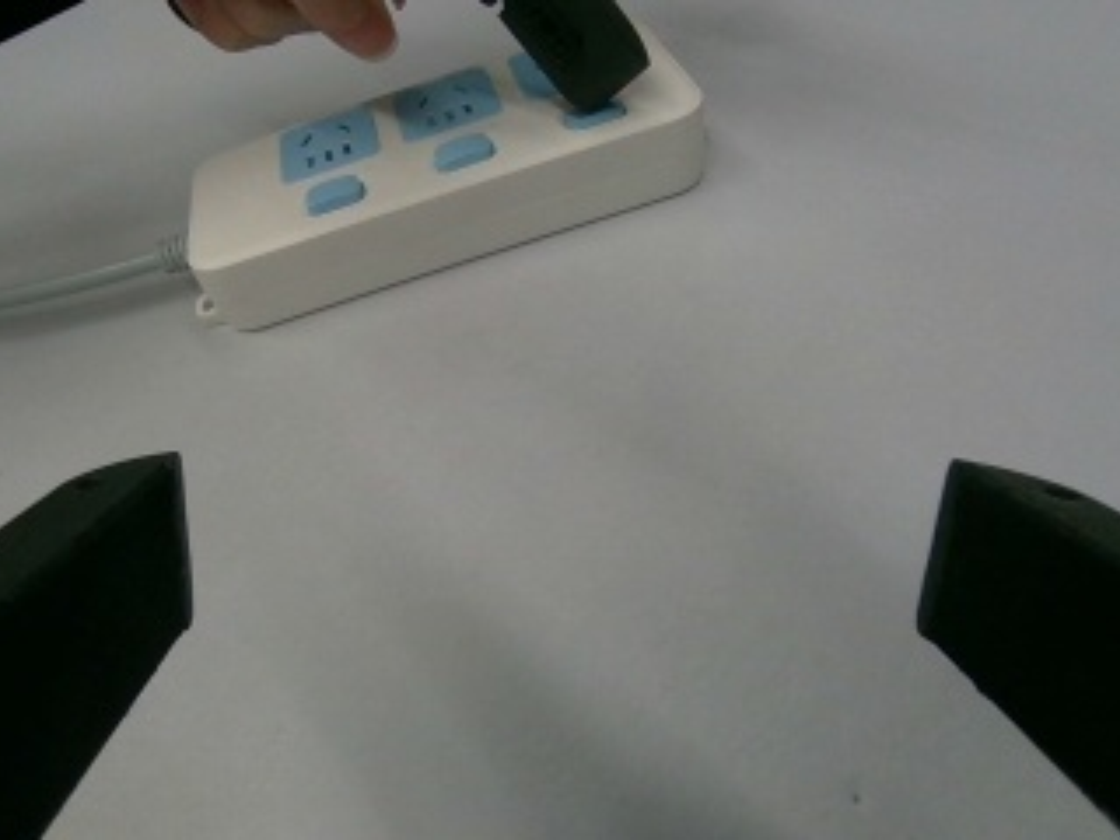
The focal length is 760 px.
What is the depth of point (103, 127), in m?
0.380
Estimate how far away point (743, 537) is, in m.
0.167
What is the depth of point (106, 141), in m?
0.367
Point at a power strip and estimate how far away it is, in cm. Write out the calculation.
Position in the image: (435, 173)
Endpoints: (190, 250), (693, 88)
Size in the image = sqrt((693 - 190)^2 + (250 - 88)^2) = 528 px
True size ≈ 16.1 cm
Distance from the camera = focal length * true size / size in the image = 760 * 16.1 / 528 = 23.2 cm
